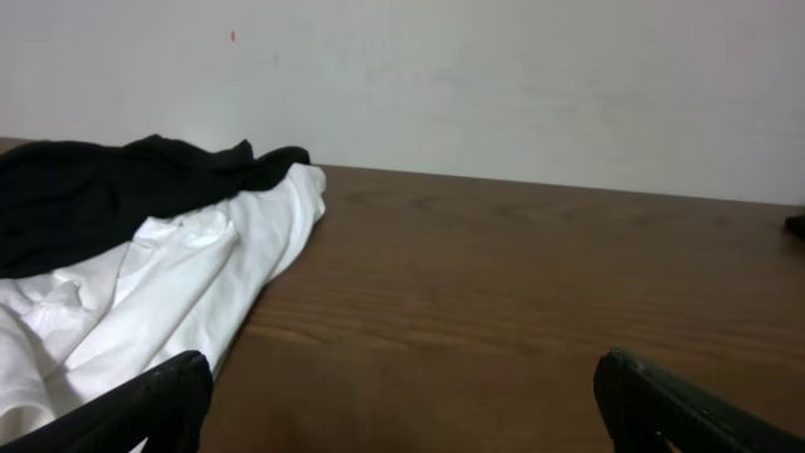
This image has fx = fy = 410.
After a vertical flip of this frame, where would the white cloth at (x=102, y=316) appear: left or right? left
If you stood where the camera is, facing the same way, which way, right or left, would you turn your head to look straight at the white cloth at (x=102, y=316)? left
